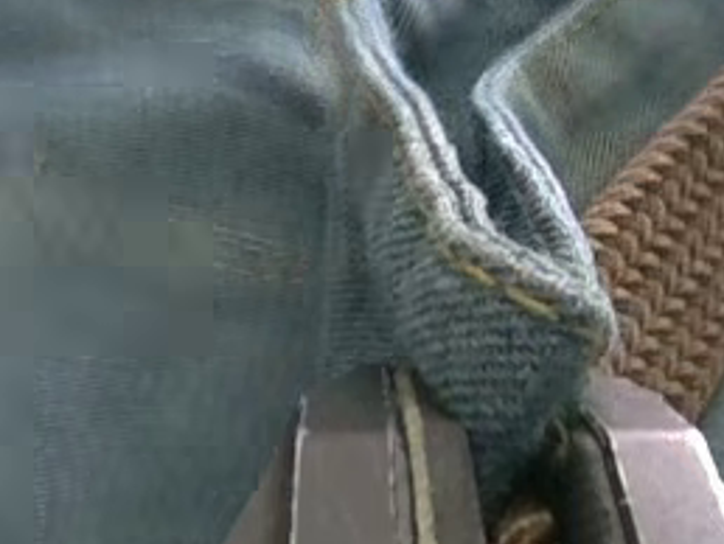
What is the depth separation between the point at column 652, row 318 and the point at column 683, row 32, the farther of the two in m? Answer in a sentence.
The front-to-back separation from the point at column 652, row 318 back to the point at column 683, row 32 is 0.041 meters.

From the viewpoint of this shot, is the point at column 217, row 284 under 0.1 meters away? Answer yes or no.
No.

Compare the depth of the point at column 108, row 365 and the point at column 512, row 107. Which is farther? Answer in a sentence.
Of the point at column 108, row 365 and the point at column 512, row 107, the one farther from the camera is the point at column 108, row 365.

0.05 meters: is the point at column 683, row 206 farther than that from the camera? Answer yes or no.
Yes.

